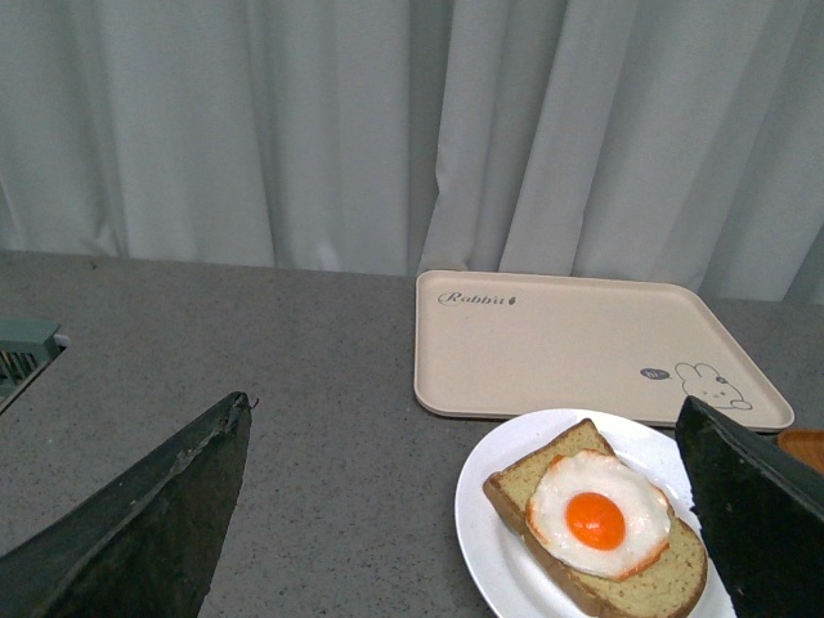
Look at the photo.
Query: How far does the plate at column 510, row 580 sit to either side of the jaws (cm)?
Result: Taken left-right from the claw, the plate at column 510, row 580 is located 5.5cm to the right.
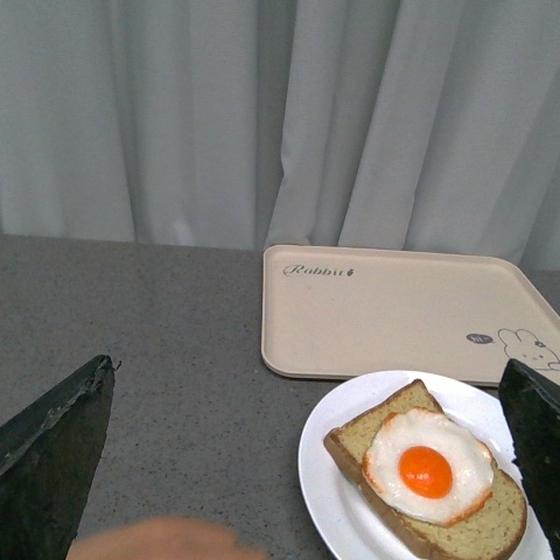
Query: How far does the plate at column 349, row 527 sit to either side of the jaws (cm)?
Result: Taken left-right from the claw, the plate at column 349, row 527 is located 5.5cm to the right.
